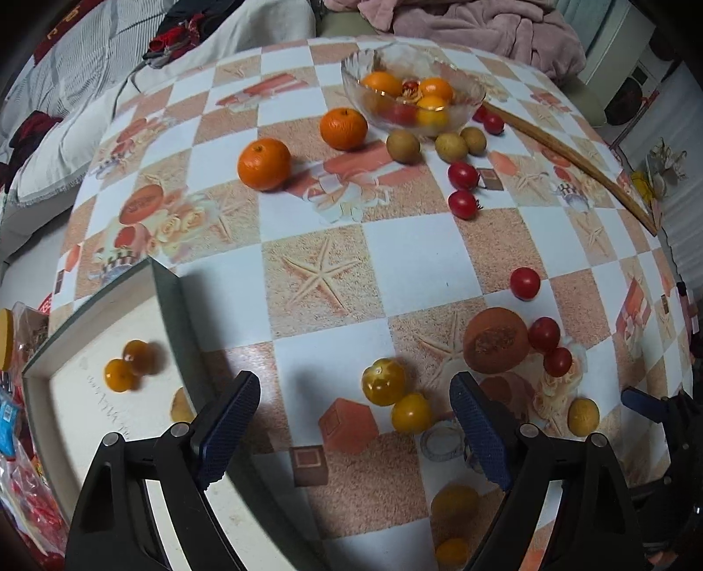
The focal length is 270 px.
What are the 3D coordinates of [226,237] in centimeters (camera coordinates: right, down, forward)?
(-8.8, -4.2, 16.8)

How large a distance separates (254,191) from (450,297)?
0.16 m

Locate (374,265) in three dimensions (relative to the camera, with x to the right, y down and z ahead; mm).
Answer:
(12, -21, 165)

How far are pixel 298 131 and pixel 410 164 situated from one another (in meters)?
0.10

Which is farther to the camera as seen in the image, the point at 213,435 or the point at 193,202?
the point at 193,202

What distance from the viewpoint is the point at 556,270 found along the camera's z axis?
17.1cm

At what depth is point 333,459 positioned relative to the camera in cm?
13.1

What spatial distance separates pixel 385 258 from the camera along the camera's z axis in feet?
0.55

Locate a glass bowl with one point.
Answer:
(351, 84)

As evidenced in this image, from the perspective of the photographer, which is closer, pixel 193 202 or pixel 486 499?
pixel 486 499

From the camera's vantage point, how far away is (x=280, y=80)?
0.749 feet

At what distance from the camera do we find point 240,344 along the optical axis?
14.8 centimetres

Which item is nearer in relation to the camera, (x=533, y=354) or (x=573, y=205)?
(x=533, y=354)

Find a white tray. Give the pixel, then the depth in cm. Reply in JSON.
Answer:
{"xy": [169, 298], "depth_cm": 13.3}

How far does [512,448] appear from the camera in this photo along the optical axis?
60mm

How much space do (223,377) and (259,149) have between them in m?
0.15

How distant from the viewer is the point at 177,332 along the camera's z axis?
12.6cm

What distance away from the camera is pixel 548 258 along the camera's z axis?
174mm

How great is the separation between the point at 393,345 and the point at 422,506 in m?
0.10
